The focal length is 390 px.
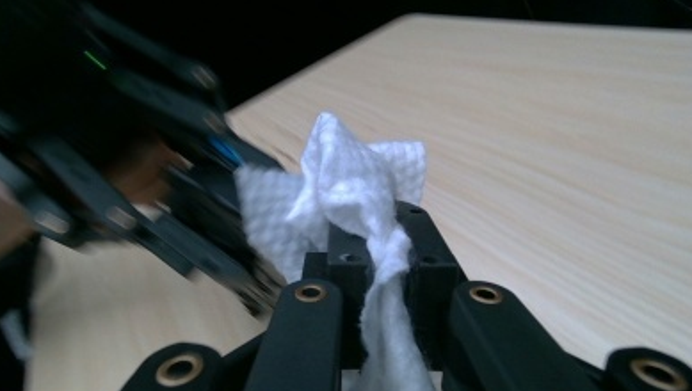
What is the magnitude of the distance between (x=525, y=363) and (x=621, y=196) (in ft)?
0.782

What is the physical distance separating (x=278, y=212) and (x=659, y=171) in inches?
10.27

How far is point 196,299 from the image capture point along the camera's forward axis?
0.276 m

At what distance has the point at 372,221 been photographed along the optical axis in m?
0.086

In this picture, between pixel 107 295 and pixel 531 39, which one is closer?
pixel 107 295

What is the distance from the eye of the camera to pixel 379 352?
0.250ft

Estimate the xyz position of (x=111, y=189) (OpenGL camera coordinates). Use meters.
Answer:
(-0.082, 0.002, -0.132)

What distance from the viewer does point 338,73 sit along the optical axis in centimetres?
52.7

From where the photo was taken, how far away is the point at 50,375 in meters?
0.259

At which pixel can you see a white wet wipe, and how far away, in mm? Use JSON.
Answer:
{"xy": [351, 191], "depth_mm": 87}

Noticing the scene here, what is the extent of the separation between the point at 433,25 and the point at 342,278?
567mm

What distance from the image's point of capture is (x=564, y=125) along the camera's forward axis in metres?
0.308

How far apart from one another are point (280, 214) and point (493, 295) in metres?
0.054

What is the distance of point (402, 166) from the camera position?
0.095 meters

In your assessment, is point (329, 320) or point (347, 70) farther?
point (347, 70)

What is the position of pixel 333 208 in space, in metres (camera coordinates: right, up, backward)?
(-0.003, -0.003, -0.086)

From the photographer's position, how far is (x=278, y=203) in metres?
0.100

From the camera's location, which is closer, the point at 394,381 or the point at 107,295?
the point at 394,381
